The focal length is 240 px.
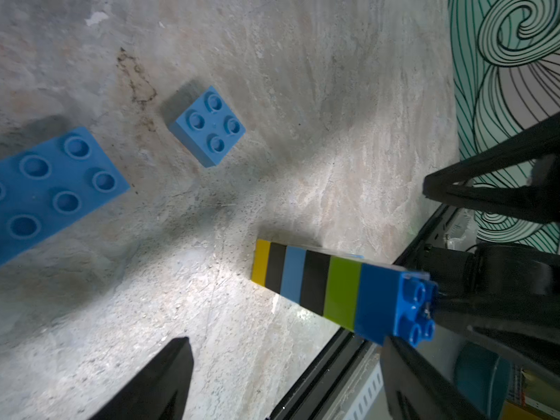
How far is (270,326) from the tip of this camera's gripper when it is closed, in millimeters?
113

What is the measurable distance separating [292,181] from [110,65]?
0.14 meters

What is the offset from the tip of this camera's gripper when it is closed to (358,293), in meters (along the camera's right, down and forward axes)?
(0.039, -0.011, 0.027)

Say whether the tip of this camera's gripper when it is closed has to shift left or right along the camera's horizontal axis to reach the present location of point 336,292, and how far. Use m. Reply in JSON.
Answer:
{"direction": "right", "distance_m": 0.029}

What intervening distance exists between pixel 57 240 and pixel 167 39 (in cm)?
12.1

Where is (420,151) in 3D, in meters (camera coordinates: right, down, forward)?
(0.218, -0.085, 0.361)

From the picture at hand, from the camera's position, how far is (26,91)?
0.11 meters

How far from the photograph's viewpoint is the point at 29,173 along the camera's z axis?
10.0cm

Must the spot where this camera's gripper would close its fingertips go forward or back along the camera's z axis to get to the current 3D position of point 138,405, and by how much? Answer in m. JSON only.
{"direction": "back", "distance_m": 0.032}

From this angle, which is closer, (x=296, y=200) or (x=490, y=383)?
(x=296, y=200)

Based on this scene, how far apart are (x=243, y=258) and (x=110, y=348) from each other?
9.0cm

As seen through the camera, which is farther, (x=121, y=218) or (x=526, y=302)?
(x=121, y=218)

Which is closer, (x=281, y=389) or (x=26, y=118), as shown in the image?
(x=26, y=118)

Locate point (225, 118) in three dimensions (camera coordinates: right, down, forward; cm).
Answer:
(-3.4, -5.3, 14.9)

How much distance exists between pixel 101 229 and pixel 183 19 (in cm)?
12.8

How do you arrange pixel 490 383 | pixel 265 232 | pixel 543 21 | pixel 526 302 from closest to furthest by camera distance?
pixel 526 302 < pixel 265 232 < pixel 543 21 < pixel 490 383

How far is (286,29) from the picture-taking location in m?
0.20

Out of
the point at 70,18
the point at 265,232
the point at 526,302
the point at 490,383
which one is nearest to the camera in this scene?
the point at 526,302

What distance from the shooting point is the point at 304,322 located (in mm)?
223

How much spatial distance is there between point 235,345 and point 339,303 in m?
0.10

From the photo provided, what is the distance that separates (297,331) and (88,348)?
15.4 cm

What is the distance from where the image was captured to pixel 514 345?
0.345 feet

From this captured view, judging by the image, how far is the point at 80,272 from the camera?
0.408 feet

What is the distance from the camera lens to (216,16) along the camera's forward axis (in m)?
0.16

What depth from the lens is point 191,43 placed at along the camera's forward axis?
0.15m

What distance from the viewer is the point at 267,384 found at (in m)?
0.20

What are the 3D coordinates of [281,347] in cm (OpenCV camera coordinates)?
(0.2, 11.4, 20.7)
